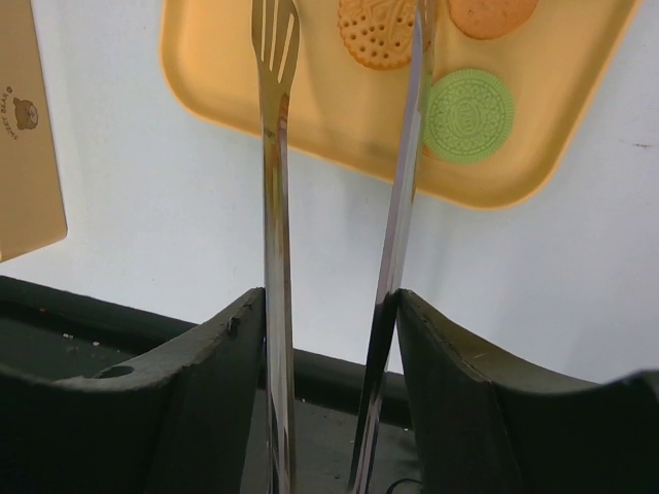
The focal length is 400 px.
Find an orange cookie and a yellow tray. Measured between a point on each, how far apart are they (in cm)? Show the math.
Orange cookie: at (484, 20), depth: about 18.3 cm
Yellow tray: at (346, 105), depth: about 21.7 cm
Gap in the image plane: about 6.8 cm
Depth gap = 21.7 - 18.3 = 3.4 cm
Total distance = sqrt(gap in the image plane^2 + depth gap^2) = sqrt(6.8^2 + 3.4^2) = 7.6 cm
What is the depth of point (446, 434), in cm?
8.2
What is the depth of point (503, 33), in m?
0.182
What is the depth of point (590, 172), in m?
0.202
